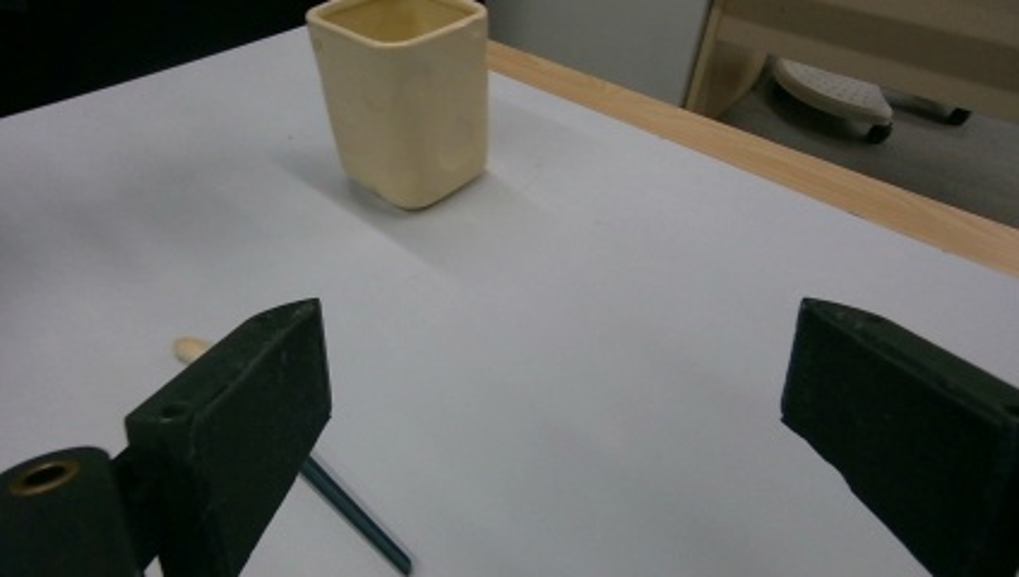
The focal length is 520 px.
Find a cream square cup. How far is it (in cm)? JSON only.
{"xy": [397, 46], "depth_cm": 25.7}
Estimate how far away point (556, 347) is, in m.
0.26
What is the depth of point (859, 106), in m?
1.51
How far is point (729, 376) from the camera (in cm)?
25.4
